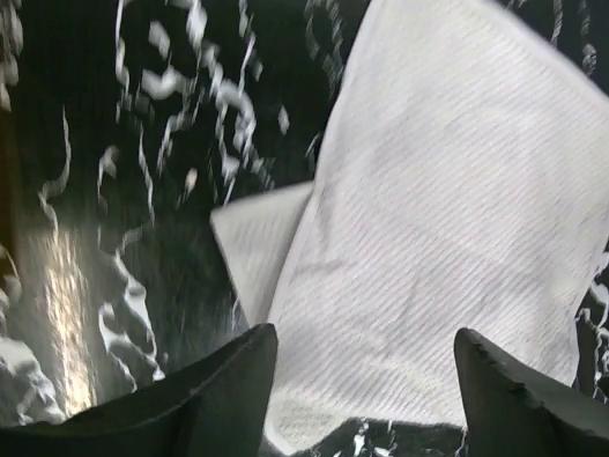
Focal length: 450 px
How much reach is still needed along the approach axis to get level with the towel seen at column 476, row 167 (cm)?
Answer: The towel seen at column 476, row 167: 16.7 cm.
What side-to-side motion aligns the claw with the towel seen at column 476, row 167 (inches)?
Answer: Looks like 2.7 in right.
